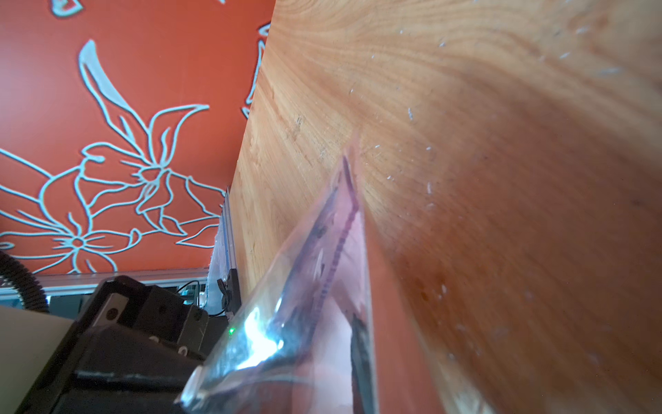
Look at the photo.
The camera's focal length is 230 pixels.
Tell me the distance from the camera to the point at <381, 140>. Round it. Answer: approx. 5 in
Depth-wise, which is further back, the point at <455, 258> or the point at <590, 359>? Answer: the point at <455, 258>
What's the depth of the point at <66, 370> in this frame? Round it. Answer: approx. 4 in
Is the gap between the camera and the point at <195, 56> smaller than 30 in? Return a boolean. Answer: true
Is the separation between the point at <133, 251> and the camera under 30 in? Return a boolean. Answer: true
